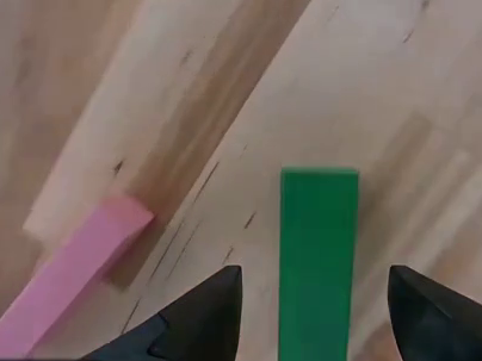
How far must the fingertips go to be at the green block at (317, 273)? About 23 millimetres.
